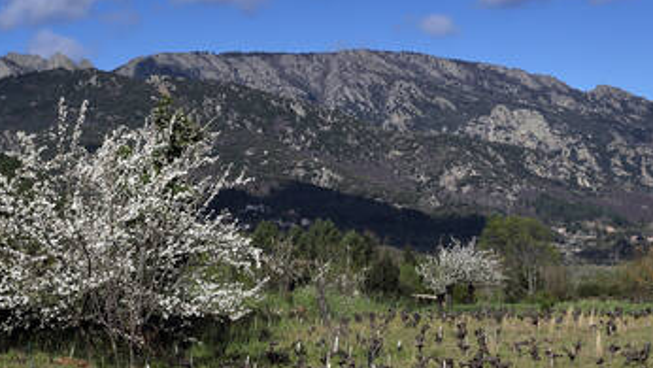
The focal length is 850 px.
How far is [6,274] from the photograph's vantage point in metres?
30.0

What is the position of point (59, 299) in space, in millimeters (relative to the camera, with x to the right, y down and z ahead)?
(-9697, 4208, 29922)

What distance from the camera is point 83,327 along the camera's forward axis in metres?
32.6

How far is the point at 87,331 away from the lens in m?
32.4

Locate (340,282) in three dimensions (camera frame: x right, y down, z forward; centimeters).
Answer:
(97, 736, 6427)

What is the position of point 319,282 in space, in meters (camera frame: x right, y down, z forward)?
(-0.33, 4.24, 36.91)

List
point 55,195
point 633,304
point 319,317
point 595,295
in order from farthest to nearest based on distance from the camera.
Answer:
point 595,295, point 633,304, point 319,317, point 55,195

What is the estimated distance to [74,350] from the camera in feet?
101

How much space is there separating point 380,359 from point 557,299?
4995cm

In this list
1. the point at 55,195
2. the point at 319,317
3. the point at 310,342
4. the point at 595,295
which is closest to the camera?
the point at 55,195

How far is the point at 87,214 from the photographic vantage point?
30056mm

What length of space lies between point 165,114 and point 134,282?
10.5 metres

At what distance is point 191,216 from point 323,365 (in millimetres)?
7632

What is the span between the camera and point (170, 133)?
35.6m

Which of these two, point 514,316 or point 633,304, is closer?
point 514,316

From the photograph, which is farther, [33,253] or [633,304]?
[633,304]

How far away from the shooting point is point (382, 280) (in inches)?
3053

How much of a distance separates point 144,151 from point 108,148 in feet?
4.67

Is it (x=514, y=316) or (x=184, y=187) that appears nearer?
(x=184, y=187)

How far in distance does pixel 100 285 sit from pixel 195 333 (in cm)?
748

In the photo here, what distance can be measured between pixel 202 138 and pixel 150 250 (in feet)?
24.2

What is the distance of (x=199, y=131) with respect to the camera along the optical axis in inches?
1441

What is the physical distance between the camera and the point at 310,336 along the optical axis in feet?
128
